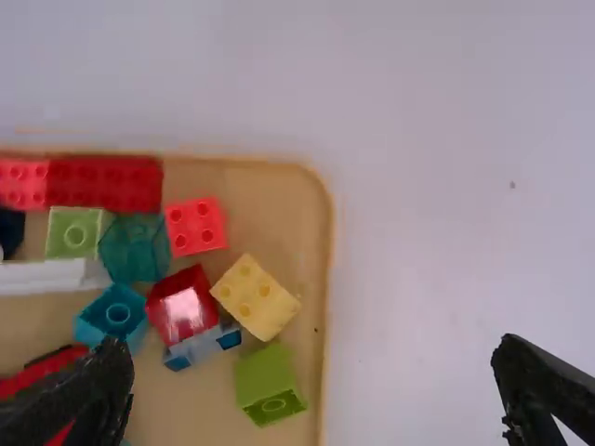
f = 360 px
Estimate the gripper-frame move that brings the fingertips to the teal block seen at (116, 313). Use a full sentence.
Move the gripper 0.112 m to the left, 0.067 m down and 0.099 m forward.

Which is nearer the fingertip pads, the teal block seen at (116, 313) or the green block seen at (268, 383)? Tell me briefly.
The green block — that one's closer.

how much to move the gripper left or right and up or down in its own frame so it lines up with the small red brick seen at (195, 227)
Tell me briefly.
Move 0.067 m to the left and 0.024 m down.

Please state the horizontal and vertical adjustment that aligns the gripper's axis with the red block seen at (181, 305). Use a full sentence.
The gripper should go 0.072 m to the left and 0.060 m down.

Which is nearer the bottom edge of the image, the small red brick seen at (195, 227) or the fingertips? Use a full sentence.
The fingertips are nearer the bottom of the image than the small red brick seen at (195, 227).

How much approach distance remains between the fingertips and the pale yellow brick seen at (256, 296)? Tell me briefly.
0.105 m.

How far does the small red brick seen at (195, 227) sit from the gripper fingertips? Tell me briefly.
About 0.146 m from the small red brick seen at (195, 227).

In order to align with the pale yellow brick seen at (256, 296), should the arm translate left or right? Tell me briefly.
The pale yellow brick seen at (256, 296)? left.

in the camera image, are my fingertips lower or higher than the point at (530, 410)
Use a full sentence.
The fingertips are higher in the camera image.

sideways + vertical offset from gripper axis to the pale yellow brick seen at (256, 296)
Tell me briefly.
Move 0.030 m to the left and 0.060 m down.

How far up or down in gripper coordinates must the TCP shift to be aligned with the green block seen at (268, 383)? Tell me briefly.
Move 0.096 m down.

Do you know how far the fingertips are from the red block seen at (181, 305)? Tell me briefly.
Estimated at 0.136 m.

